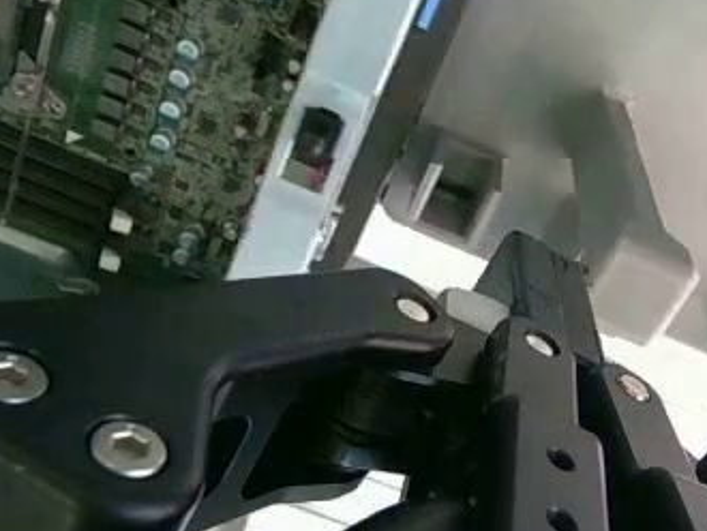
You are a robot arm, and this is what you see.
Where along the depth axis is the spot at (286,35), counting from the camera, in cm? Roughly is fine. Looks like 34 cm.
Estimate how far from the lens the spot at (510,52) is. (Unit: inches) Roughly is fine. 13 in, roughly.
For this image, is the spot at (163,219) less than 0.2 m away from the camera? No.
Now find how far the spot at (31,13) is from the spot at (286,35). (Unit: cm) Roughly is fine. That's roughly 10 cm.
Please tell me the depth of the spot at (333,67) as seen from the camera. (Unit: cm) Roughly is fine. It's roughly 19 cm from the lens.
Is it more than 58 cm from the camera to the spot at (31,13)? No.
